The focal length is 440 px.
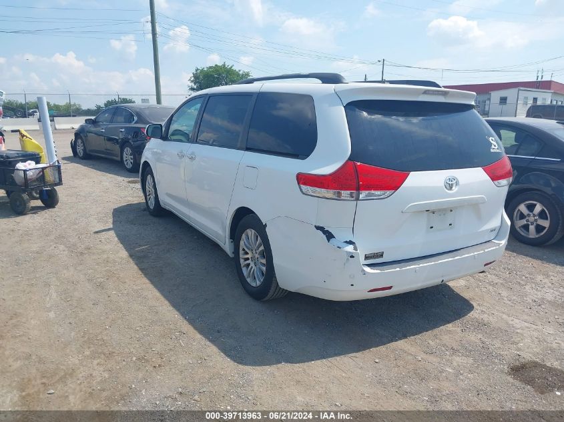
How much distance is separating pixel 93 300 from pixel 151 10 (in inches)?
842

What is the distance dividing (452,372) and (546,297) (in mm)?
1930

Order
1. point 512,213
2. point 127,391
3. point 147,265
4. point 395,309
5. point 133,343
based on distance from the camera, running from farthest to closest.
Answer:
1. point 512,213
2. point 147,265
3. point 395,309
4. point 133,343
5. point 127,391

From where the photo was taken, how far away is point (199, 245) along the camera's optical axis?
18.6 ft

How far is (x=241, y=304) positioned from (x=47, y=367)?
5.37 feet

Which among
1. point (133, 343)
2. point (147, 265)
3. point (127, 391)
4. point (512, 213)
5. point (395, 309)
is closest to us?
point (127, 391)

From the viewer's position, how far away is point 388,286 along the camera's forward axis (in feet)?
10.8

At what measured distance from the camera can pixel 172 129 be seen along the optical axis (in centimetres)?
589

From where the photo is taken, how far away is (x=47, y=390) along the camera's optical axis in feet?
9.48

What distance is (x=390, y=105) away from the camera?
11.1 ft

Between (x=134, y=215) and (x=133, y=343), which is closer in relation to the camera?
(x=133, y=343)

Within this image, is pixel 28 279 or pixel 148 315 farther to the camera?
pixel 28 279

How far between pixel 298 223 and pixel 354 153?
2.21 feet

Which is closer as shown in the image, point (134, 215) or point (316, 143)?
point (316, 143)

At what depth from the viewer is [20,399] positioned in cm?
280

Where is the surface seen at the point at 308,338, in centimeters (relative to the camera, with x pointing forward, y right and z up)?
(357, 22, -104)

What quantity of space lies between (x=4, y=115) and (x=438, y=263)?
38.2 meters

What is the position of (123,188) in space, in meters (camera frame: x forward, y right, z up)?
(9.02, -3.26, 0.47)

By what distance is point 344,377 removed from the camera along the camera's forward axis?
3080 millimetres

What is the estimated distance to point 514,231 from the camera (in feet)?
20.2

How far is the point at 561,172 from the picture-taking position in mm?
5629

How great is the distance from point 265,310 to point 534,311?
2.53m

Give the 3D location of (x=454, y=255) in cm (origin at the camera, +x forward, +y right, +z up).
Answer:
(357, 140, -36)
